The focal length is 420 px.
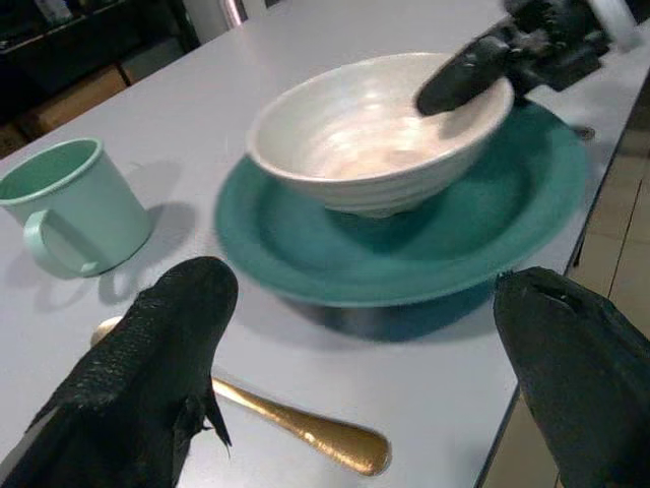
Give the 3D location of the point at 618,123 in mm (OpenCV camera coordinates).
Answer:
(199, -83, 283)

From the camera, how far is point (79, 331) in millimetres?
266

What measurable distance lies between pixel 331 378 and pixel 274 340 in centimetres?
3.9

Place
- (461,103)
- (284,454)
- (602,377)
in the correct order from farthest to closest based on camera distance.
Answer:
1. (461,103)
2. (284,454)
3. (602,377)

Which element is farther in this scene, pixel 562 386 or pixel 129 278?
pixel 129 278

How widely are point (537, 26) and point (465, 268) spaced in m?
0.13

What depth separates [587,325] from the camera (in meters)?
0.07

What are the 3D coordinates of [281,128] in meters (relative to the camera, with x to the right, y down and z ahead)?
(-0.030, -0.075, 0.271)

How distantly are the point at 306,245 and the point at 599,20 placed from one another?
0.18m

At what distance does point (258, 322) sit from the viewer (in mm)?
226

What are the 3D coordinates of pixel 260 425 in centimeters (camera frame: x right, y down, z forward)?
(-3.0, 8.2, 18.7)

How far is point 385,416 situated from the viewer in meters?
0.18

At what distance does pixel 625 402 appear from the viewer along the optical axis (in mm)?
63

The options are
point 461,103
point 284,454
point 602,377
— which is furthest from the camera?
point 461,103

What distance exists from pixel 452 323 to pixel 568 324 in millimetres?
126

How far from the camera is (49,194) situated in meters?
0.26

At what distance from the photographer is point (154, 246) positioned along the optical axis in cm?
31.4

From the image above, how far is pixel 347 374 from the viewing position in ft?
0.64

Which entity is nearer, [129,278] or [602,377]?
[602,377]

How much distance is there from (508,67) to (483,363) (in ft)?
0.52

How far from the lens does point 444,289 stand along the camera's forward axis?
0.18 metres

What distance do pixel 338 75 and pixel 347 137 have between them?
42 mm

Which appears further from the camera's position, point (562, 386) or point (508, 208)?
point (508, 208)
